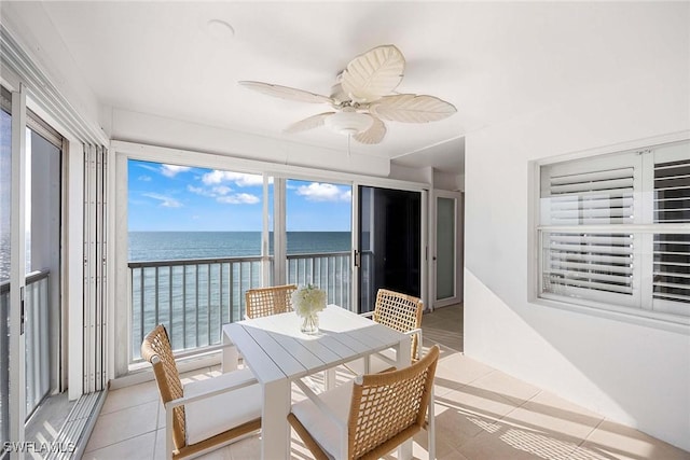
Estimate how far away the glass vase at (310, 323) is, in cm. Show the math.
Edge pixels: (310, 312), (310, 334)
Real span ≈ 14.4 cm
Span in pixels = 334 − 312 = 22 px
Focal length ≈ 280 px
Depth = focal length × real span / span in pixels = 280 × 14.4 / 22 = 183.3 cm
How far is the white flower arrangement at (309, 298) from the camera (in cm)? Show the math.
Edge pixels: (291, 300), (326, 300)
Real span ≈ 22.3 cm
Span in pixels = 326 − 291 = 35 px
Depth = focal length × real span / span in pixels = 280 × 22.3 / 35 = 178.4 cm
